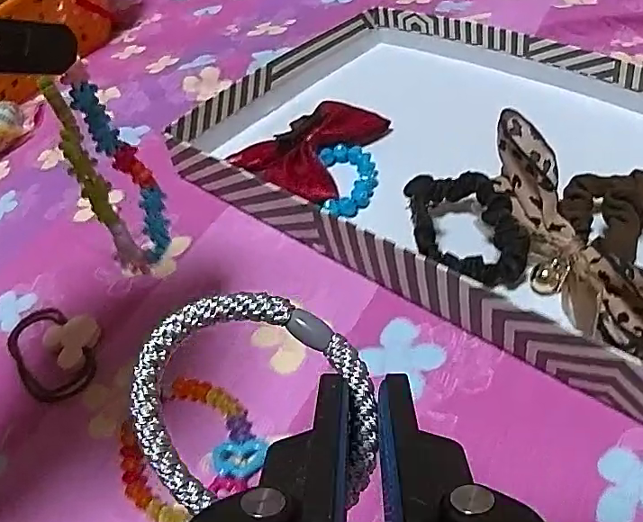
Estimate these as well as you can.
| 3D distance between the blue charm near (226, 452) and the box near (434, 279) | 0.11 meters. |
| viewer distance to the brown scrunchie near (623, 197) | 0.24 meters. |
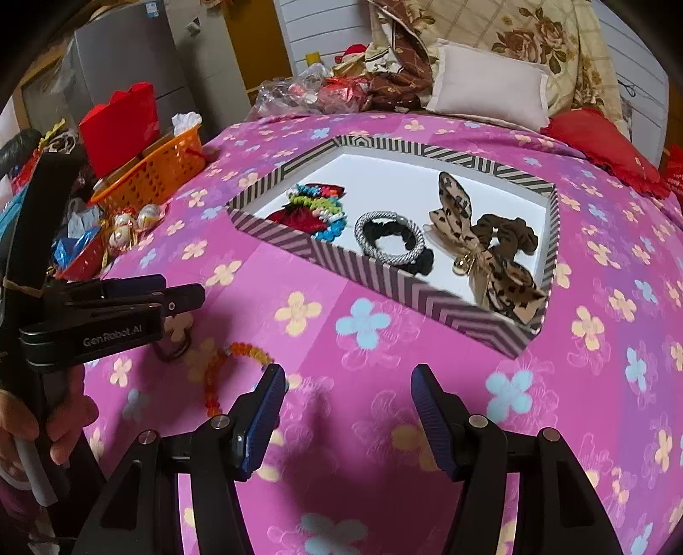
| 3D distance between the black-and-white striped tray near (397, 278) and the leopard-print bow near (461, 214) | 0.09 meters. |
| viewer distance to the black-and-white striped tray near (397, 278) | 0.17 meters. |
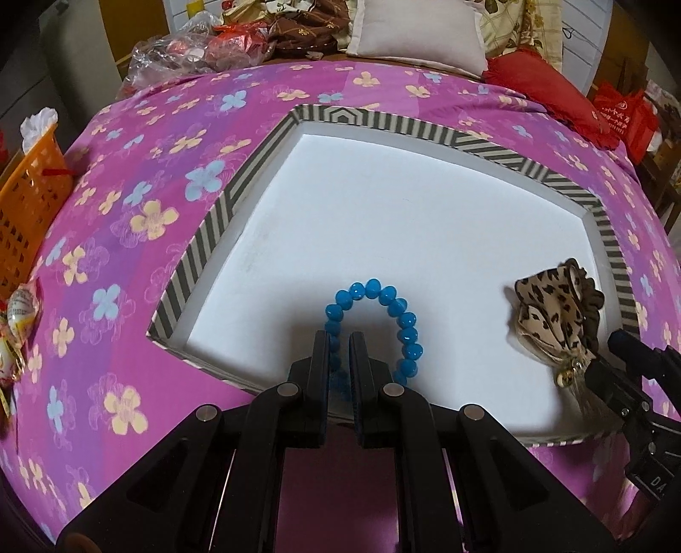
| 3D distance between the white floor near (298, 227) and pixel (513, 468) | 0.17 meters. |
| viewer distance to pixel (117, 249) | 0.17 meters. |
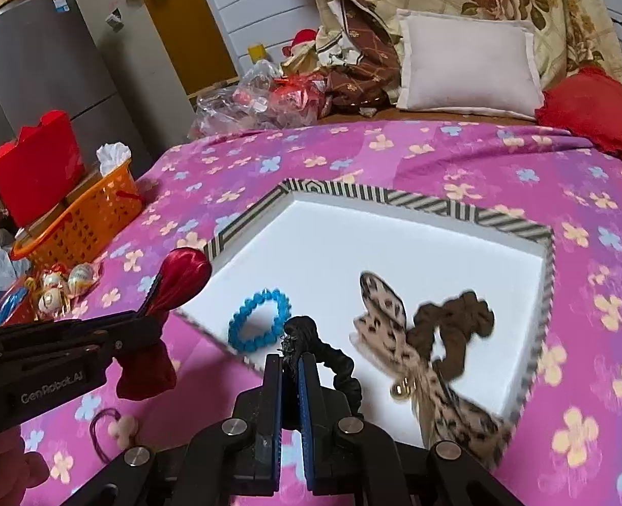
| 3D distance between the leopard-print bow near (387, 320) and the orange basket near (87, 224) | 0.57 meters. |
| viewer distance to the leopard-print bow near (387, 320) | 0.21 meters. |
